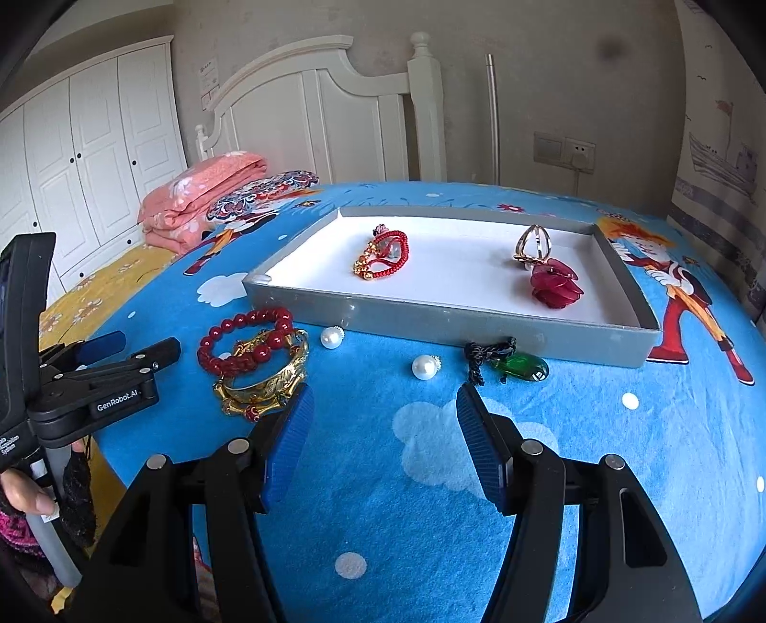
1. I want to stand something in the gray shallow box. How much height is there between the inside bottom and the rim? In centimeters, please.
2.9 cm
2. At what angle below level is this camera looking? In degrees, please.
37 degrees
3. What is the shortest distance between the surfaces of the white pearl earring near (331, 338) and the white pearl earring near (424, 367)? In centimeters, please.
5.1 cm
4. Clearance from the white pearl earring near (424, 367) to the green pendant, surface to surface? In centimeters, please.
2.9 cm
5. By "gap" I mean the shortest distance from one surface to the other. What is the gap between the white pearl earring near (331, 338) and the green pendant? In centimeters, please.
9.0 cm
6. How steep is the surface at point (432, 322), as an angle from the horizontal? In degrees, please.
85 degrees
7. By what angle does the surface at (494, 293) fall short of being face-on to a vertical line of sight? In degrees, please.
2 degrees
